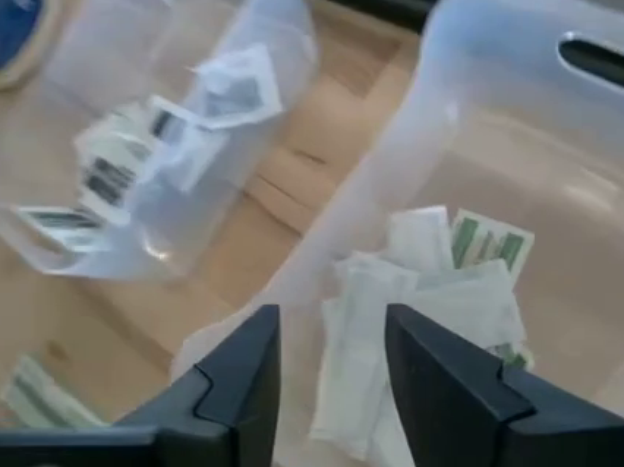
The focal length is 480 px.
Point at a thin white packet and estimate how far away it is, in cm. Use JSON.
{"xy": [419, 227], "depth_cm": 22.5}
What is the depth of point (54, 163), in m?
0.340
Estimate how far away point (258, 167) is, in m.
0.279
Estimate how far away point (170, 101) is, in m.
0.312
